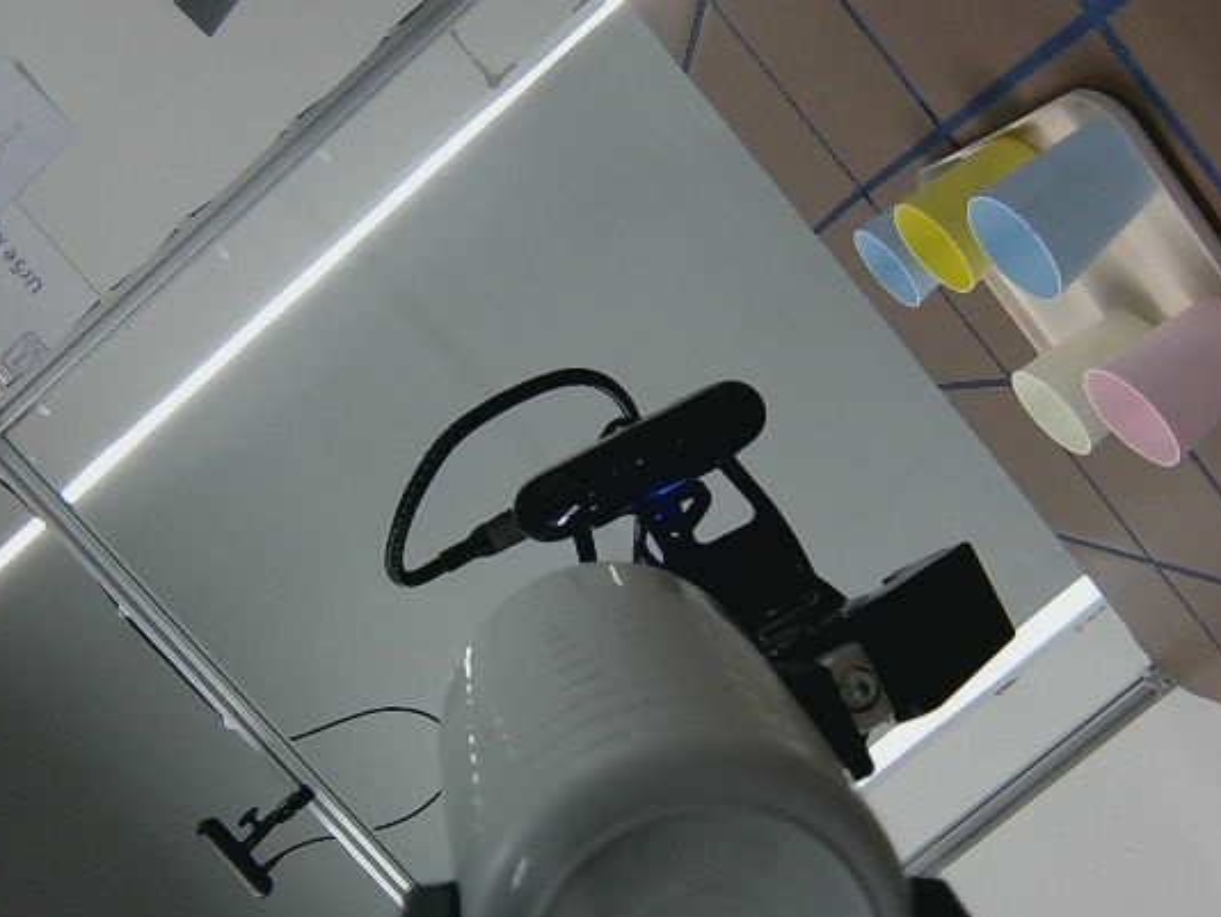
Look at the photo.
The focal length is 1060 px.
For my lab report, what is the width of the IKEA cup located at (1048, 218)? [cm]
6.4
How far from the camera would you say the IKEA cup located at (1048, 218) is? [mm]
581
